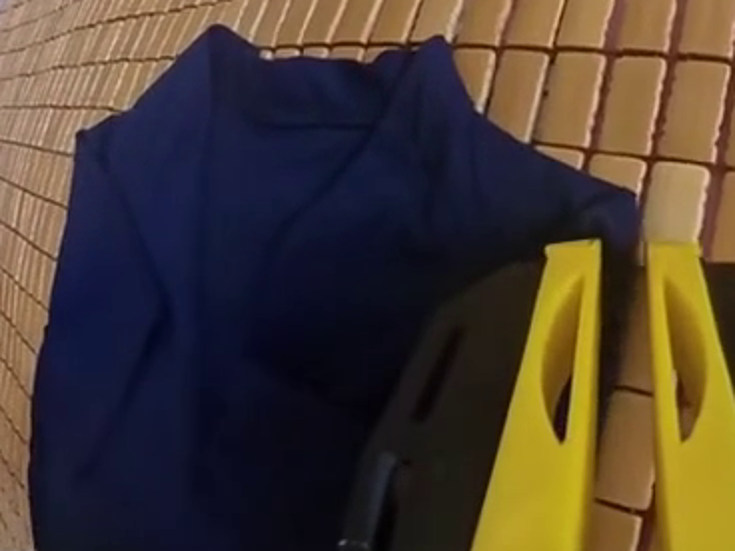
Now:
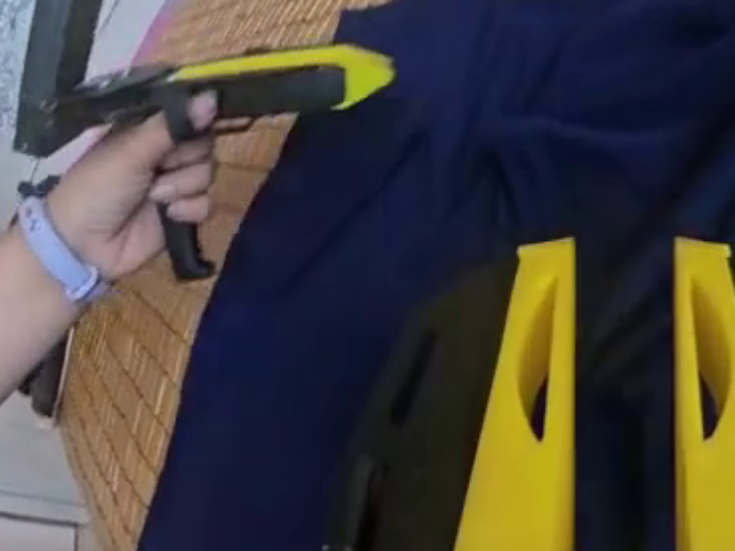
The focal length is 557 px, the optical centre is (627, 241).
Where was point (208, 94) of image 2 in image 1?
moved
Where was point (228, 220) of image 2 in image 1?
[28, 362]
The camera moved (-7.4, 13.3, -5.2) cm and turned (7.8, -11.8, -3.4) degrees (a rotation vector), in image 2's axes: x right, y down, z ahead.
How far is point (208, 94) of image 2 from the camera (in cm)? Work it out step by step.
In image 1: it moved, so can't triangulate
Estimated depth ≈ 21.5 cm
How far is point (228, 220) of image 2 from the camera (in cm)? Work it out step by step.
In image 1: (28, 362)
Lens distortion: too large to triangulate
Estimated depth ≈ 41.4 cm
